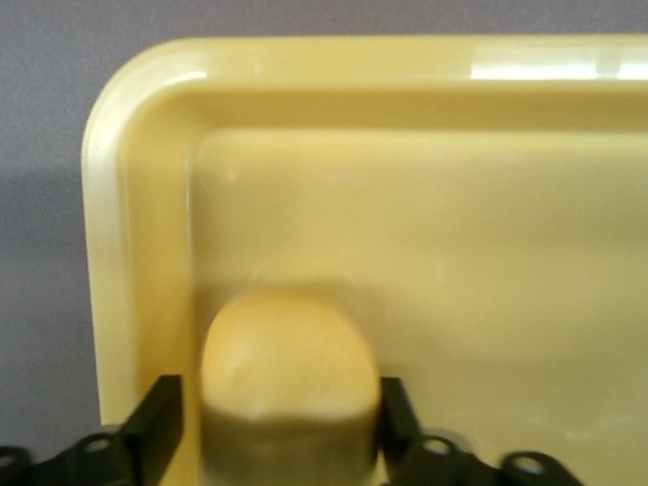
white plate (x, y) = No white plate in this image
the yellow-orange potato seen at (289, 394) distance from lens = 14 cm
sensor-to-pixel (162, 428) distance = 14 cm
